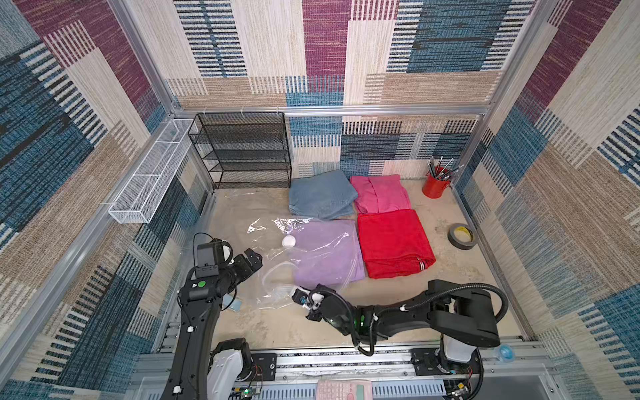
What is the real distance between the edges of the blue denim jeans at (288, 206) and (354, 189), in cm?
29.5
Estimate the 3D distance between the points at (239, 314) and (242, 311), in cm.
1.3
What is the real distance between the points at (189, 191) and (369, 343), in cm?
92.3
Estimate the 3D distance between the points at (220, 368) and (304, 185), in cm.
75.5
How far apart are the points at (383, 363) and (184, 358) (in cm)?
57.7
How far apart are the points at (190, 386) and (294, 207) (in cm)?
71.0
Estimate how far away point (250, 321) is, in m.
0.85
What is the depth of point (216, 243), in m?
0.61
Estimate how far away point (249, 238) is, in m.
0.97
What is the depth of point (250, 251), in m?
0.72
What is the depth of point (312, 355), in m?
0.78
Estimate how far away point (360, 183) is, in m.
1.17
